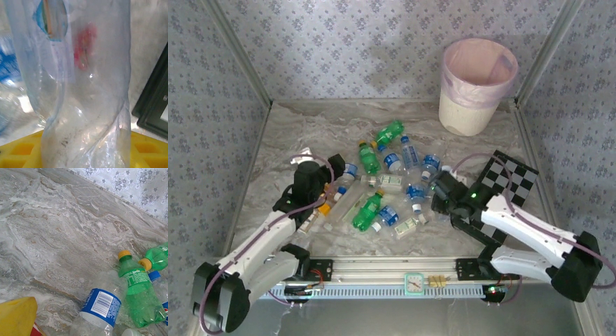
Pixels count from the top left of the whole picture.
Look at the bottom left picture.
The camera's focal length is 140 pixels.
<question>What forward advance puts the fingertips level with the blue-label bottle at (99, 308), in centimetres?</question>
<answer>7.6 centimetres</answer>
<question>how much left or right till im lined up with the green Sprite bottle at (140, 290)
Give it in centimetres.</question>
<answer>right 6.6 centimetres</answer>
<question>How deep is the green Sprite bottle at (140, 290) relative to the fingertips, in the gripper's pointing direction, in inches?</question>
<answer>5.0 inches</answer>
